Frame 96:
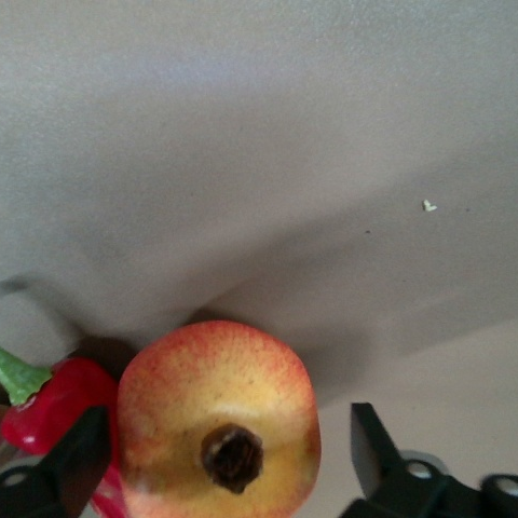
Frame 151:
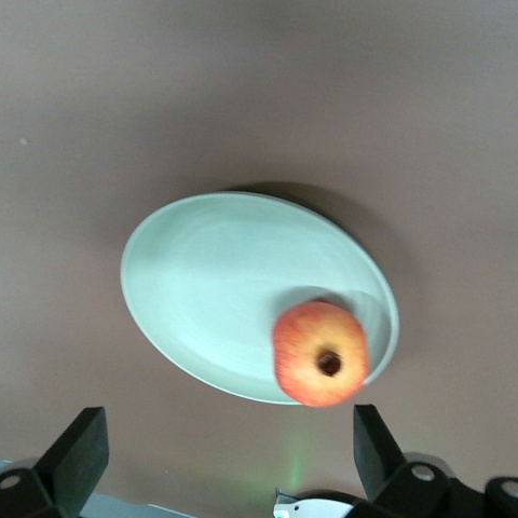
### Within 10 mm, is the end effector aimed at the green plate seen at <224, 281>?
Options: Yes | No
No

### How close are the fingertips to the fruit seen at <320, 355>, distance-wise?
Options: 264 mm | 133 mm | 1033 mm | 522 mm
133 mm

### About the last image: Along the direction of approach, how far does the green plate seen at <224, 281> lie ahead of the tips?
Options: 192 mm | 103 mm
192 mm

